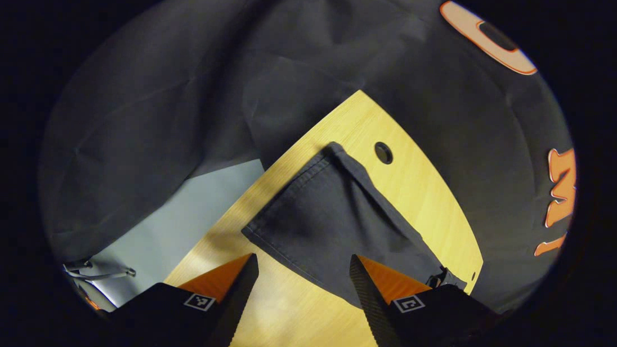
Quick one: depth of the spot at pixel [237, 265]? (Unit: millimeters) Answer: Somewhere near 113mm.
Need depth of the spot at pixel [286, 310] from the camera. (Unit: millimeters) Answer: Estimated at 186mm.
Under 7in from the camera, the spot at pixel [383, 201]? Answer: No
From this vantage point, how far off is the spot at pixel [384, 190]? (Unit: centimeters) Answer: The camera is 33cm from the spot at pixel [384, 190].
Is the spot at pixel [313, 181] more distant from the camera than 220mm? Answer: Yes
